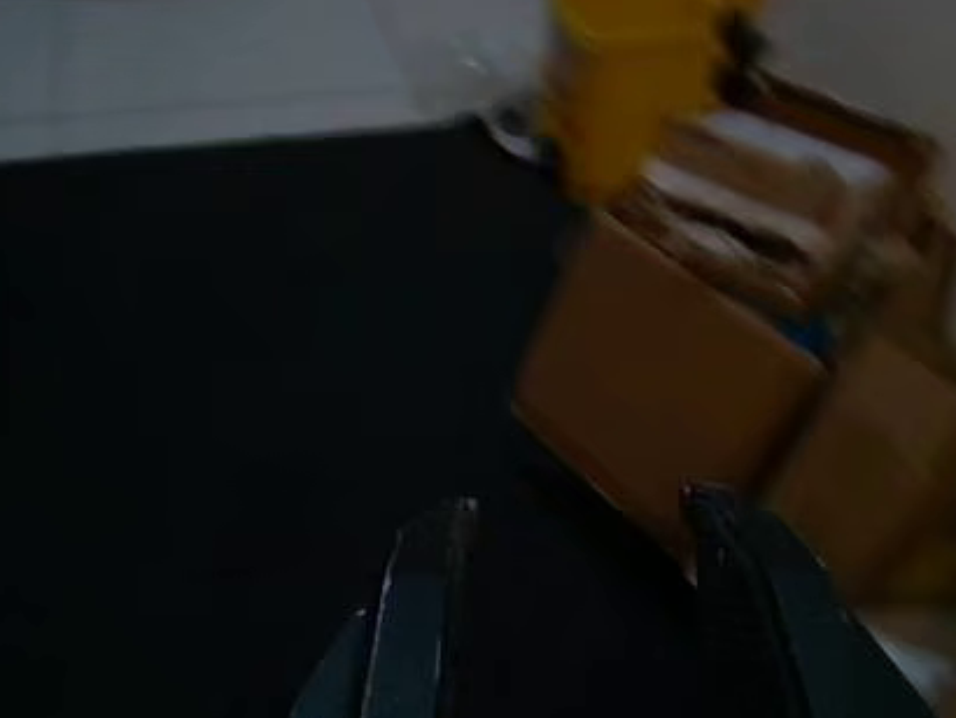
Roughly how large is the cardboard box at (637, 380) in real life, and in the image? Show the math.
Real size ≈ 24.2 cm
Endpoints: (543, 316), (765, 467)
Size in pixels = √((765 - 543)² + (467 - 316)²) = 268 px
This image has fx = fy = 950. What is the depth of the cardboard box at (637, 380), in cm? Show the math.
Depth = focal length · real size / size in pixels = 950 · 24.2 / 268 = 85.8 cm
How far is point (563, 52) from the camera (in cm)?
117.7
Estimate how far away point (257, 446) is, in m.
0.907
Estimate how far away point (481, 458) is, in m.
0.934
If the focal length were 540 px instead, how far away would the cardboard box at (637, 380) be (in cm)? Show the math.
Depth = focal length · real size / size in pixels = 540 · 24.2 / 268 = 48.8 cm
